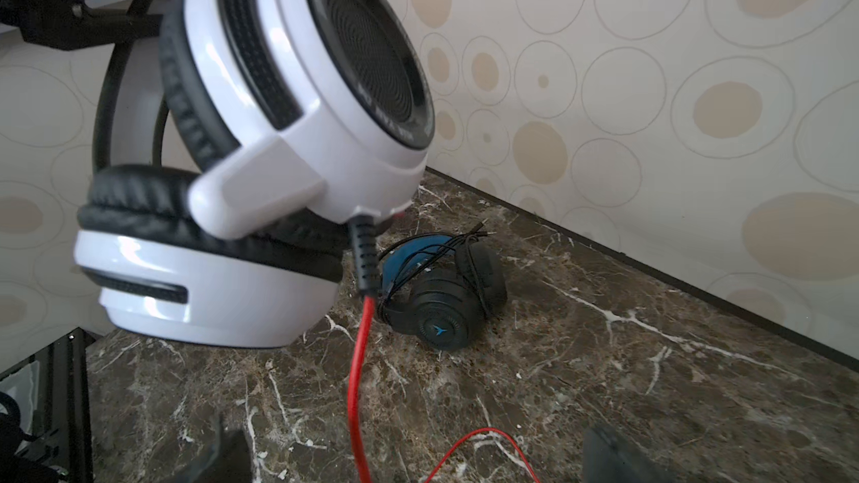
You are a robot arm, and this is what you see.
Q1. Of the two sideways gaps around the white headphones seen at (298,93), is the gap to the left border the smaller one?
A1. Yes.

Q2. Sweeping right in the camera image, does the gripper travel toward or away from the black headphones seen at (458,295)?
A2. Toward.

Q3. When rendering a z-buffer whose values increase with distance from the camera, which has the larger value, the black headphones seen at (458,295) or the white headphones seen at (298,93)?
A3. The black headphones.

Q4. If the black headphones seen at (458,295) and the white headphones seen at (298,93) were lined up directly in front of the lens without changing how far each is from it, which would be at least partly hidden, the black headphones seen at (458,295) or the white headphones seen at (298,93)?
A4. The black headphones.

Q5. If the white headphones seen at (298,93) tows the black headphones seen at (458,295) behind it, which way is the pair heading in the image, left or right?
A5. Left.

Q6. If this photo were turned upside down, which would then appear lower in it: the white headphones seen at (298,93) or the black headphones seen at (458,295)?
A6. The white headphones.

